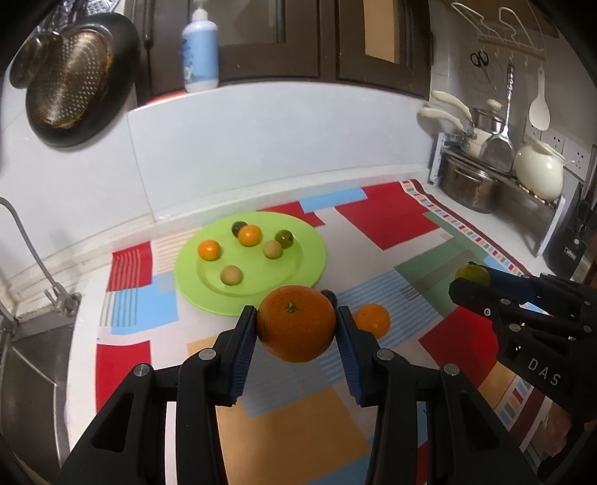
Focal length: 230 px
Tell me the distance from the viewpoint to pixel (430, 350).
roughly 21.0 centimetres
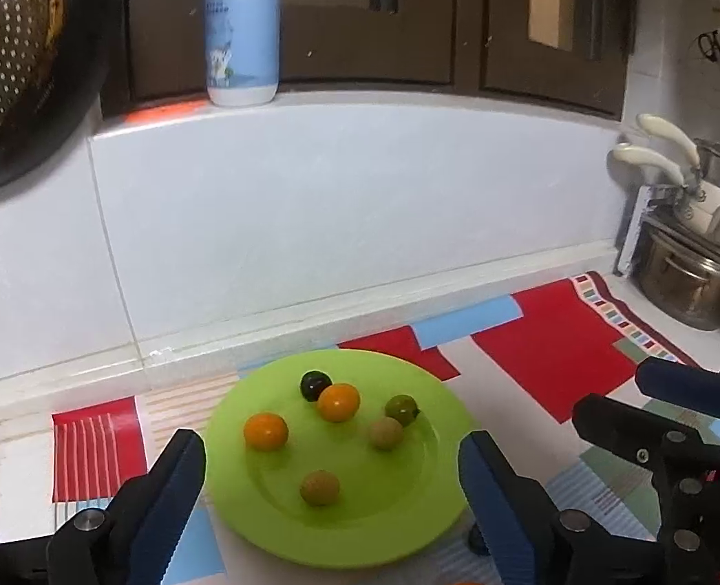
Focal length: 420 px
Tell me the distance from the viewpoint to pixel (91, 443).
roughly 29.2 centimetres
